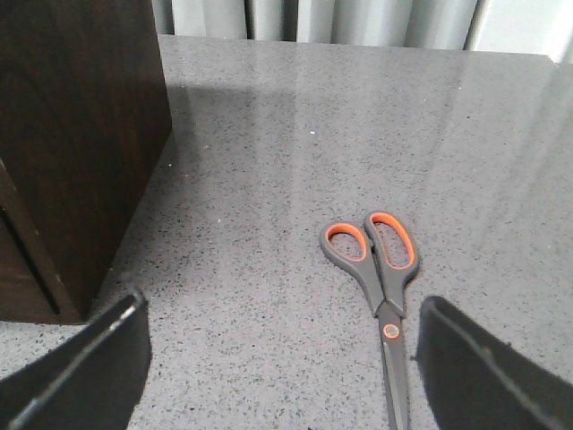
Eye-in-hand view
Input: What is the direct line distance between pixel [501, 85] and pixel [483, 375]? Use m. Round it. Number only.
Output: 0.59
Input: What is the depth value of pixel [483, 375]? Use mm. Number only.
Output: 79
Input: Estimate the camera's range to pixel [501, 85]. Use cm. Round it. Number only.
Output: 59
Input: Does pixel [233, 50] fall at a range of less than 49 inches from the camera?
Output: Yes.
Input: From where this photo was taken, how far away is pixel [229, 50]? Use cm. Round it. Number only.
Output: 64
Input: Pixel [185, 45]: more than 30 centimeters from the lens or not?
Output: Yes.
